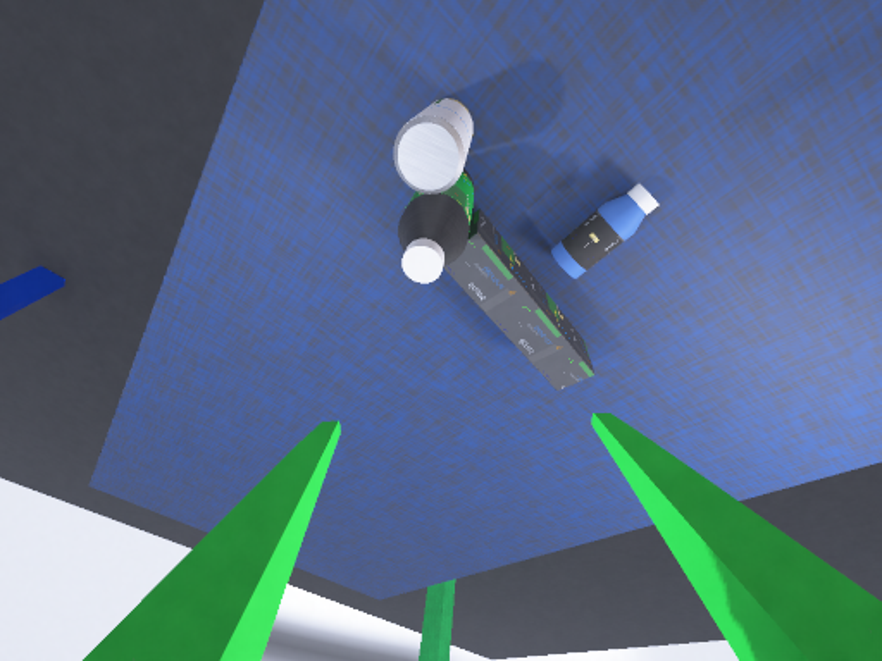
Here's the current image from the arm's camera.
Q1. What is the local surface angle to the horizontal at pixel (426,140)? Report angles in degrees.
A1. roughly 0 deg

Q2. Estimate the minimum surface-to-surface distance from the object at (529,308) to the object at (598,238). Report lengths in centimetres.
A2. roughly 3.7cm

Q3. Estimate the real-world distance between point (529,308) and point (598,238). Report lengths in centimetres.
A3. roughly 10.1cm

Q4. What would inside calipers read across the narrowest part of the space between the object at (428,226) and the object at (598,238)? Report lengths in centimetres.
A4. roughly 10.5cm

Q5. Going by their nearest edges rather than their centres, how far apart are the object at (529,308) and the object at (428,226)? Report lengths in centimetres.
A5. roughly 0.8cm

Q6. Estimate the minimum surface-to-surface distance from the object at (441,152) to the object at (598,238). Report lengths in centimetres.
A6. roughly 14.4cm

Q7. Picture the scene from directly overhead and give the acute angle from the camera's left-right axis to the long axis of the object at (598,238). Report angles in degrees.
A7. roughly 51 deg

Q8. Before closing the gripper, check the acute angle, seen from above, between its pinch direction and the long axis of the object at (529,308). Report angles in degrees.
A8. roughly 49 deg

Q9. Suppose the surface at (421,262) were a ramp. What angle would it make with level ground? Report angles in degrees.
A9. roughly 0 deg

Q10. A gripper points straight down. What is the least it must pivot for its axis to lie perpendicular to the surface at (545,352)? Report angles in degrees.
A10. roughly 0 deg

